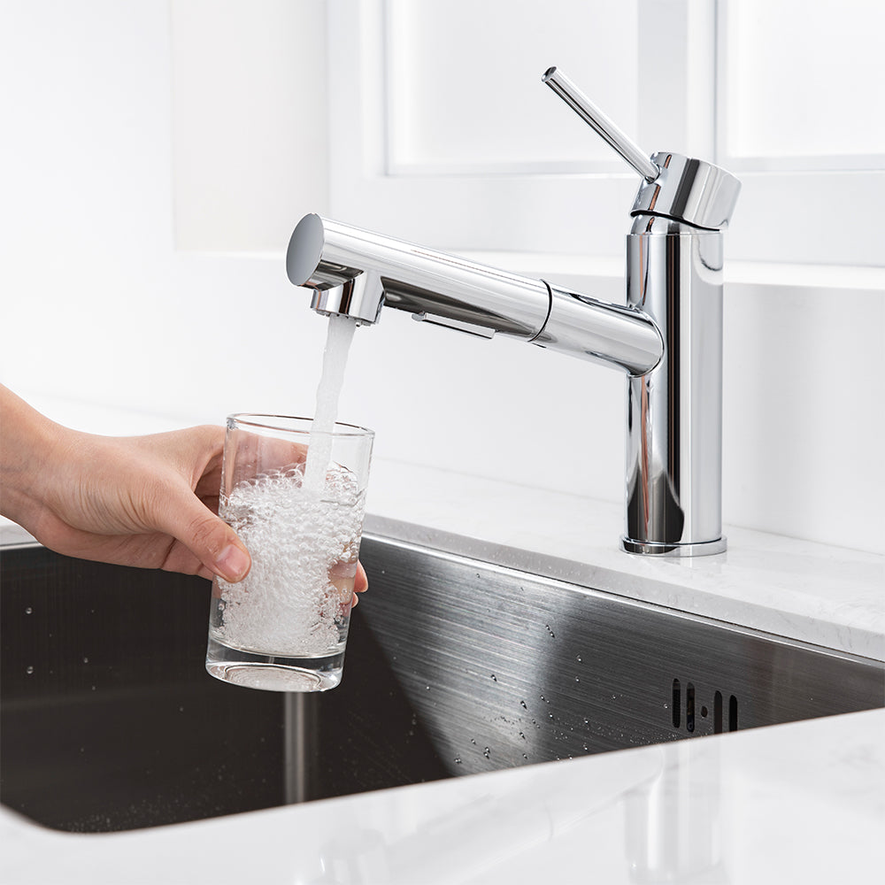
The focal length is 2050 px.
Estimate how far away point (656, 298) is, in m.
1.068
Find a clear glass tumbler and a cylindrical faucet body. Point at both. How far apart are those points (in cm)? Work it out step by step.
Clear glass tumbler: pixel (288, 550), depth ~ 88.8 cm
Cylindrical faucet body: pixel (675, 392), depth ~ 106.7 cm
Difference across the image ~ 20.2 cm
Depth difference = 106.7 - 88.8 = 17.9 cm
Distance = sqrt(difference across the image**2 + depth difference**2) = sqrt(20.2**2 + 17.9**2) = 27.0 cm
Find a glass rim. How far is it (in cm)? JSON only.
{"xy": [281, 427], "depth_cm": 91.2}
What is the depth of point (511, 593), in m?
1.106
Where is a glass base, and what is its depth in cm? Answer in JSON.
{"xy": [273, 669], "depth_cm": 90.5}
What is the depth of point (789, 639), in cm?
97.4
